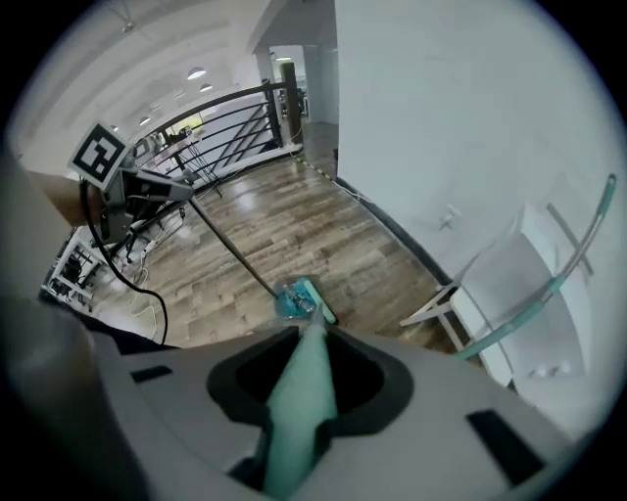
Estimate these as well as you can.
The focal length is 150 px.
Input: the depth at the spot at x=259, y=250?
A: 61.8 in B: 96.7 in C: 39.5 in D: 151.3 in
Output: C: 39.5 in
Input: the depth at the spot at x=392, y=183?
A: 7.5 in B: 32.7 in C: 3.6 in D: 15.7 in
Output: B: 32.7 in
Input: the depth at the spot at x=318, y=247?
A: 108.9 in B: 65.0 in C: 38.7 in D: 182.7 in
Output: C: 38.7 in
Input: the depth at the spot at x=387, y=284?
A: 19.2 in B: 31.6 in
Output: B: 31.6 in
